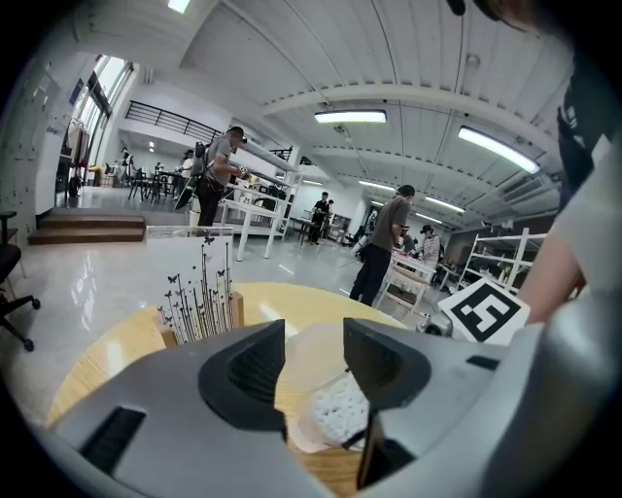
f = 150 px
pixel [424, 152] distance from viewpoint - 7.4 ft
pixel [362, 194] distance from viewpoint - 15.8 ft
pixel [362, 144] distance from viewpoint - 9.8 ft
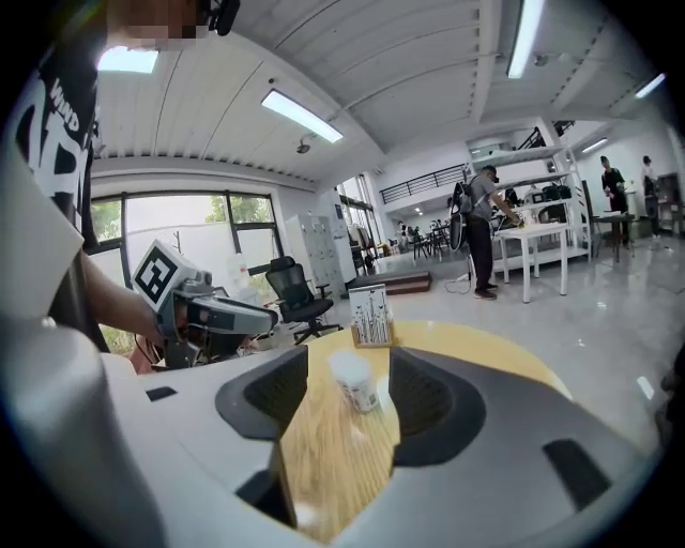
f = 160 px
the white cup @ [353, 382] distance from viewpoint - 0.6 ft
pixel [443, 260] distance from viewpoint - 10.5 ft
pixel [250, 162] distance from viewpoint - 7.4 ft
